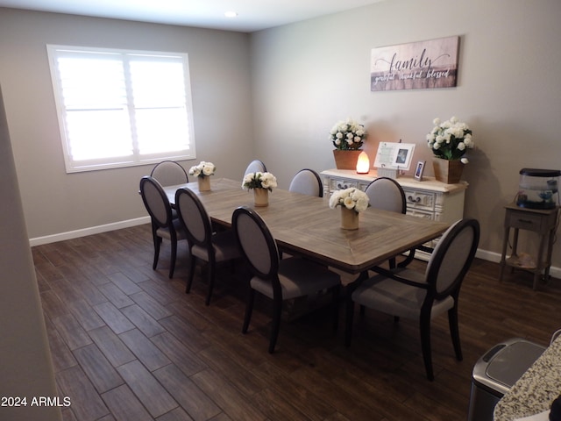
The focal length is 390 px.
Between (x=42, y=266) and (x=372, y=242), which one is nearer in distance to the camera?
(x=372, y=242)

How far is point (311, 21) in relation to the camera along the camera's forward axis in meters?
4.96

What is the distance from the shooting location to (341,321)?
9.21ft

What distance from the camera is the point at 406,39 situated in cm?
404

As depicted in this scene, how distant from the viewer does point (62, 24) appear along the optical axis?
4371mm

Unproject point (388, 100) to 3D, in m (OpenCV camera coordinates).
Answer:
(1.19, -1.21, 4.32)

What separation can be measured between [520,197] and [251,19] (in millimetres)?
3703

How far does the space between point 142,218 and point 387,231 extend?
12.6ft

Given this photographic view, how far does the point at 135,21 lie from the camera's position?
4848mm

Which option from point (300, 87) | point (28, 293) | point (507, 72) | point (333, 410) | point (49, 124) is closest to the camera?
point (28, 293)

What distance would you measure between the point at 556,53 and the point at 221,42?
415 cm

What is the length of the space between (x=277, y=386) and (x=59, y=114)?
4.01 m

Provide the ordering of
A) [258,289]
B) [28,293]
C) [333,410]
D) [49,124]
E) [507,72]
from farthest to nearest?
[49,124] > [507,72] > [258,289] > [333,410] > [28,293]

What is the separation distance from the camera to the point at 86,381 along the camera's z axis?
2.25 meters

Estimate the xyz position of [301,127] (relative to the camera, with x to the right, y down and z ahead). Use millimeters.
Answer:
(286, -1152, 5445)

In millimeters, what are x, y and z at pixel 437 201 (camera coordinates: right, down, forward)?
(1439, -84, 3582)

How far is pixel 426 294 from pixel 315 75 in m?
3.72

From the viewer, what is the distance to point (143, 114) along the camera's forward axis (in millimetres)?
5102

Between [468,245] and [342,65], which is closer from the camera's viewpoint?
[468,245]

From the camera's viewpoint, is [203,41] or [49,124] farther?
[203,41]

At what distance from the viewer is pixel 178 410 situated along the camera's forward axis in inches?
79.3

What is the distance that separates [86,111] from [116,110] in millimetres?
346

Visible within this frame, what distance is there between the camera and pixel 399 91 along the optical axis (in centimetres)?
420
